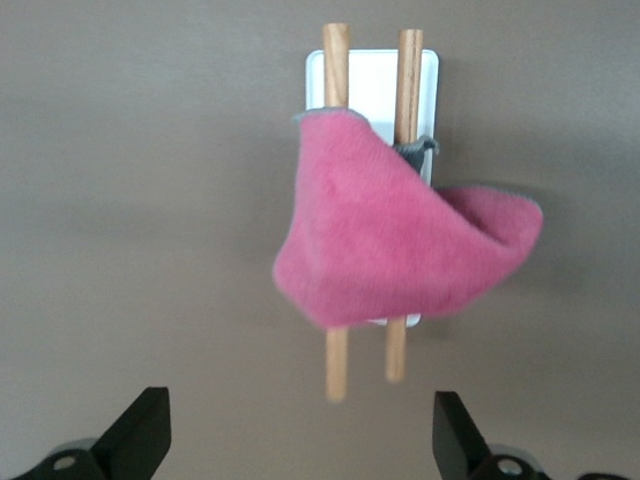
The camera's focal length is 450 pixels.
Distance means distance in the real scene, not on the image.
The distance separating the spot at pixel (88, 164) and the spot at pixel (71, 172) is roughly 2.0 centimetres.
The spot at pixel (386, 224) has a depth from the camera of 26.0 centimetres.
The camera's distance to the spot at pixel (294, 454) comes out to 48.5 centimetres.
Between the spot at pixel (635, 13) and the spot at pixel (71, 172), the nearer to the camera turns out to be the spot at pixel (635, 13).
